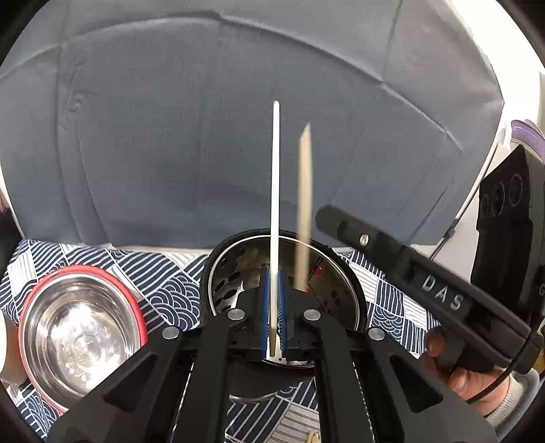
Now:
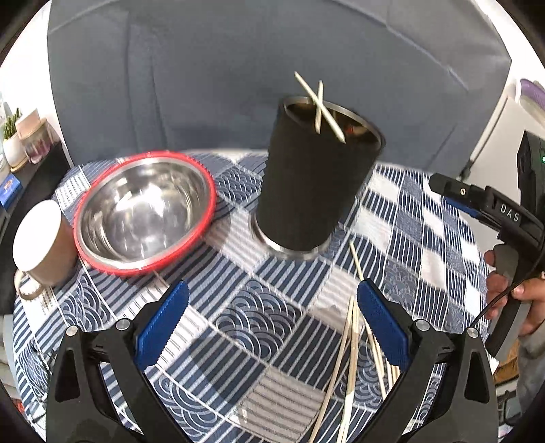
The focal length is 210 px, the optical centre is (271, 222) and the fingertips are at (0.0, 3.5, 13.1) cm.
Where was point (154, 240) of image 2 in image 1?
[95, 369]
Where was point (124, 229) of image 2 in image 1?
[66, 349]
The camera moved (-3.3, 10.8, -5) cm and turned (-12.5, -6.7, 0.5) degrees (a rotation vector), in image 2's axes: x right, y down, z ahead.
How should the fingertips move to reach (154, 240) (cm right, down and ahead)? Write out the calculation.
In image 1: (95, 369)
Lens distortion: too large to triangulate
Depth by eye ≈ 22.4 cm
Right of the camera ≈ -14.0 cm
Down from the camera ≈ 2.2 cm
From the fingertips = (right, down, depth) - fingertips = (-14.0, 2.2, 22.4) - (0.0, 3.5, 13.1) = (-14.0, -1.3, 9.3) cm
If I closed now, would that point be between the fingertips? no
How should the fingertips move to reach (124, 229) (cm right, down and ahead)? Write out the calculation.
In image 1: (66, 349)
Lens distortion: too large to triangulate
Depth by eye ≈ 21.9 cm
Right of the camera ≈ -18.5 cm
Down from the camera ≈ 0.9 cm
From the fingertips = (right, down, depth) - fingertips = (-18.5, 0.9, 21.9) - (0.0, 3.5, 13.1) = (-18.5, -2.6, 8.8) cm
If I closed now, would that point be between the fingertips? no
